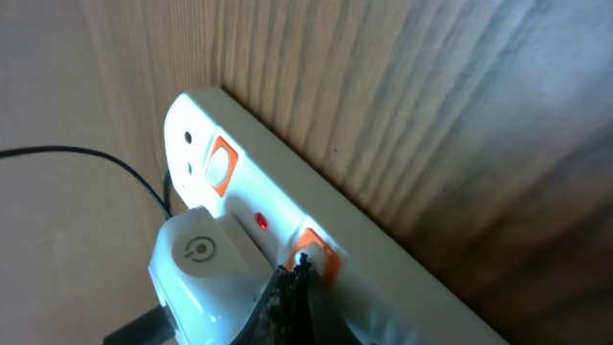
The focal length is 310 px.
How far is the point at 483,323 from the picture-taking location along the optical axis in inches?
3.25

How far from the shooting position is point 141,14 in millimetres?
190

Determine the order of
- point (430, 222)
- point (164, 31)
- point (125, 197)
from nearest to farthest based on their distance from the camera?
point (430, 222) → point (164, 31) → point (125, 197)

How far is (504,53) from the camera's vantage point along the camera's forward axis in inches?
2.41

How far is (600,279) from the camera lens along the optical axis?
0.206 ft

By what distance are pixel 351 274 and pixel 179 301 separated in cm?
5.4

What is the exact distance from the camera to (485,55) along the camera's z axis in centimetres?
6.4

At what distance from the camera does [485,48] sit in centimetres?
6.3

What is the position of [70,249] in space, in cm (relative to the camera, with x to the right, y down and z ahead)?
(-38.3, 12.5, 50.1)

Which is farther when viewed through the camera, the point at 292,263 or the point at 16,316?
the point at 16,316

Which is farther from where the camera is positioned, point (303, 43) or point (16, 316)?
point (16, 316)

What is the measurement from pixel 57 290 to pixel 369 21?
2.273 feet

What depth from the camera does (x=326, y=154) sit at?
0.110m

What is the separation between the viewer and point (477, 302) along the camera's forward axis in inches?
3.38

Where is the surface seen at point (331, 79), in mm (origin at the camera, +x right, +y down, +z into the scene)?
(8, -29, 97)

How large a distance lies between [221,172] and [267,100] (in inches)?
1.33

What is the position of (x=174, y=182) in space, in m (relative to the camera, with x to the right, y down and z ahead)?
(-0.072, 0.005, 0.171)

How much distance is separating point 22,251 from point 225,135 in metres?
0.519

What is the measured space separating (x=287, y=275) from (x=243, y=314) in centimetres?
2.0

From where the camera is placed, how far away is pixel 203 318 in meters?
0.091

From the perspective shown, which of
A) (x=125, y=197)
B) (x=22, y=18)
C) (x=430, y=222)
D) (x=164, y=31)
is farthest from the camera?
(x=125, y=197)

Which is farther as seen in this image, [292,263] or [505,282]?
[292,263]

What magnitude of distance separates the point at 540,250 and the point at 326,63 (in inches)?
2.88
